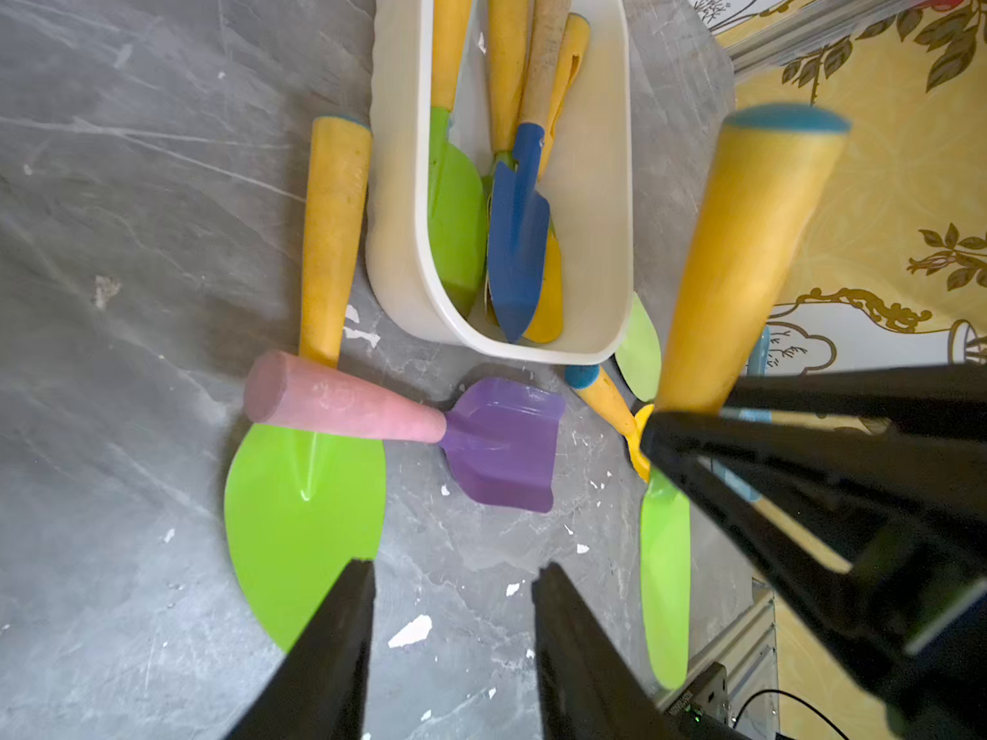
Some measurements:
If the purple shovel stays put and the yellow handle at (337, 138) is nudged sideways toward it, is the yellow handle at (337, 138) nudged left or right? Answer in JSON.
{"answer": "right"}
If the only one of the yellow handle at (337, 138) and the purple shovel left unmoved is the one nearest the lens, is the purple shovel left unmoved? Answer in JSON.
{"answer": "no"}
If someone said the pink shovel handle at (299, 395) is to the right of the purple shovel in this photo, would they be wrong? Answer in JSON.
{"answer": "yes"}
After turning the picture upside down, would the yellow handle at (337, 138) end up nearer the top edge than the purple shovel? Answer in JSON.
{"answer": "no"}
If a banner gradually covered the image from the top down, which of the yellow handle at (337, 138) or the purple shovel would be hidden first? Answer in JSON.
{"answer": "the yellow handle"}
